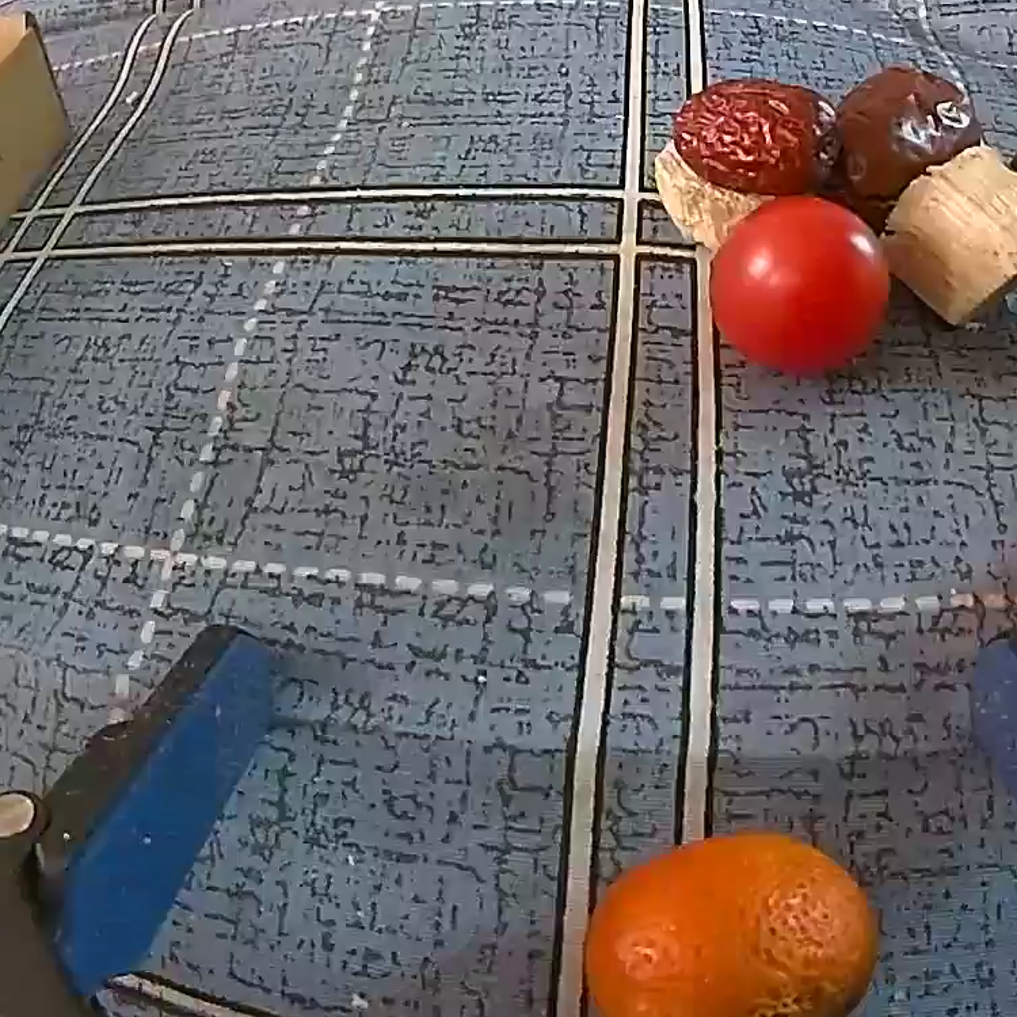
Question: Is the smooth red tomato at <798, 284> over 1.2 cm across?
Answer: Yes.

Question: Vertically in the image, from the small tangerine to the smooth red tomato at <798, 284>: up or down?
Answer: up

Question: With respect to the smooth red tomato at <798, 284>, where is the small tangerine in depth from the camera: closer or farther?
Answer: closer

